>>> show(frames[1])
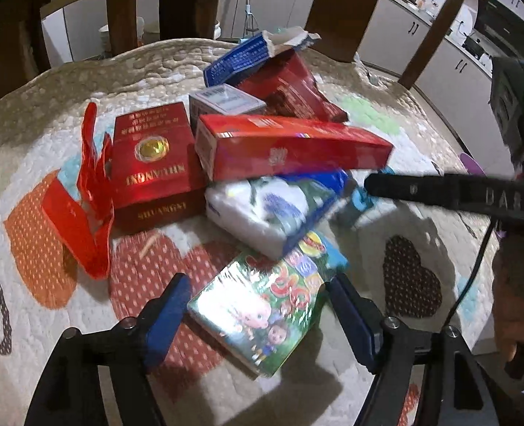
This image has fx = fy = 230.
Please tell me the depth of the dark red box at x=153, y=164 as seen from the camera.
11.8 centimetres
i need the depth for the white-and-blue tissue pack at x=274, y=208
10.3 centimetres
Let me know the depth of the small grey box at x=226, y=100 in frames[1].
13.9 centimetres
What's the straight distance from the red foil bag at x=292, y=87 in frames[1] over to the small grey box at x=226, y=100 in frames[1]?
5.1 centimetres
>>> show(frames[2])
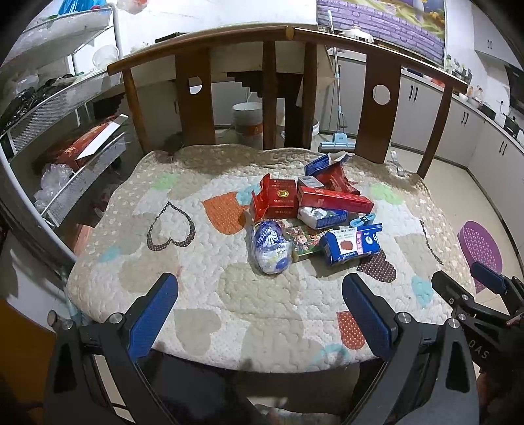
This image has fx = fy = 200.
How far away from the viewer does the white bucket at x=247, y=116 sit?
132.8 centimetres
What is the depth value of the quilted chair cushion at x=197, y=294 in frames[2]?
26.8 centimetres
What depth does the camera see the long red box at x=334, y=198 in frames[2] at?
32.6 centimetres
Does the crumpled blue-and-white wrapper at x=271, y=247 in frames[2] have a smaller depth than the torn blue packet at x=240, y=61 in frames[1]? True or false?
false
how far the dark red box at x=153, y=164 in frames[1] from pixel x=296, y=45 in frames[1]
14.1 centimetres
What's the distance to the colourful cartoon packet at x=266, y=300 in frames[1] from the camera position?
10.3 centimetres
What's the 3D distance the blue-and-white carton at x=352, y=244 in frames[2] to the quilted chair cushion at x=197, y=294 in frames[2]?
24.2 centimetres
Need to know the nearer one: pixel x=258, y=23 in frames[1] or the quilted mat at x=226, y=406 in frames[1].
the quilted mat at x=226, y=406 in frames[1]
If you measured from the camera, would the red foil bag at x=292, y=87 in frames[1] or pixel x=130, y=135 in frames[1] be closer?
pixel x=130, y=135 in frames[1]
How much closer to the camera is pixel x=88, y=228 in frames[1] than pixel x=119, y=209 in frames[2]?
30.8 centimetres
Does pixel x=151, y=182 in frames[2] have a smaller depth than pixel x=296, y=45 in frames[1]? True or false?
false
